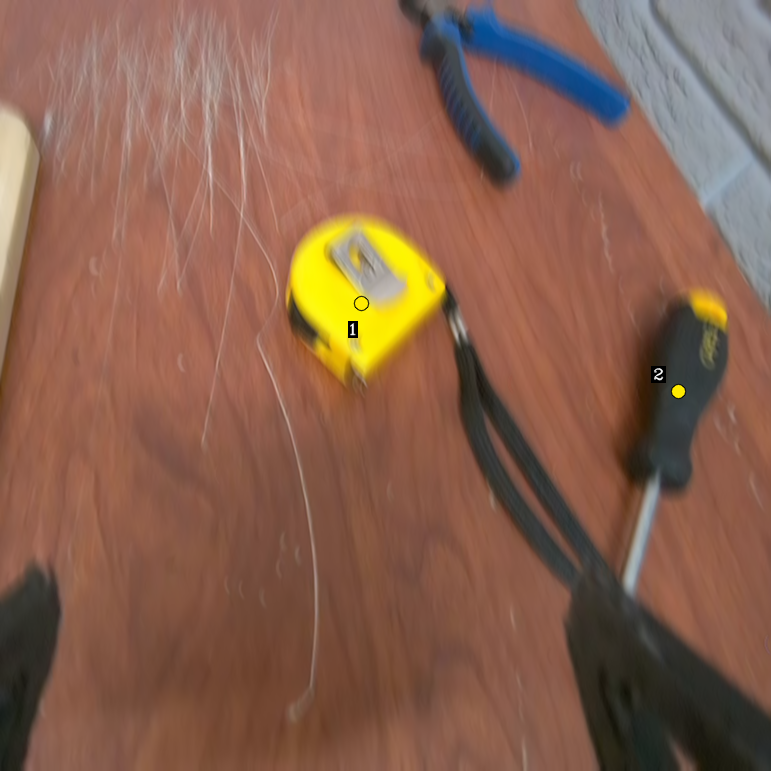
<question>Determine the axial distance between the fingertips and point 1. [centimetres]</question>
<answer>11.3 cm</answer>
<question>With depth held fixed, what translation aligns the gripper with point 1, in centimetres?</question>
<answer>right: 1.6 cm, then up: 0.2 cm</answer>
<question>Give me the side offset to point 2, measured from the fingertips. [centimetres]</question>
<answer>right: 14.8 cm</answer>
